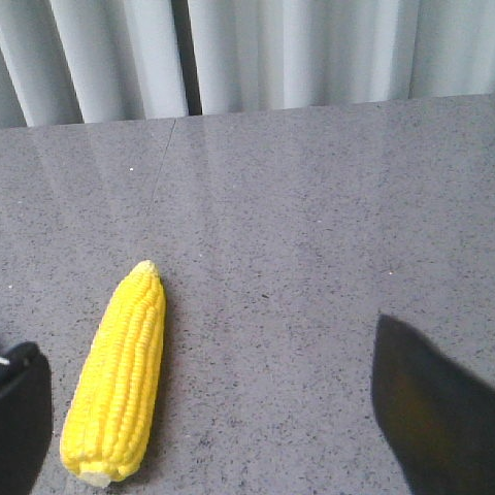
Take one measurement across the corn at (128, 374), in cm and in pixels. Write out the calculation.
Physical size ≈ 5.0 cm
Endpoints: (85, 361), (158, 384)
Size in pixels = √((158 - 85)² + (384 - 361)²) = 77 px
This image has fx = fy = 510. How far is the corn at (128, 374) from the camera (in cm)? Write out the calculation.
Depth = focal length × physical size / size in pixels = 510 × 5.0 / 77 = 33.1 cm
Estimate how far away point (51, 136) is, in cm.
70.9
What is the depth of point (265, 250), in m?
0.465
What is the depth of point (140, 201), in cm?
55.3
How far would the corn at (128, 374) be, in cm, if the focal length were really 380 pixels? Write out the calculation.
Depth = focal length × physical size / size in pixels = 380 × 5.0 / 77 = 24.7 cm
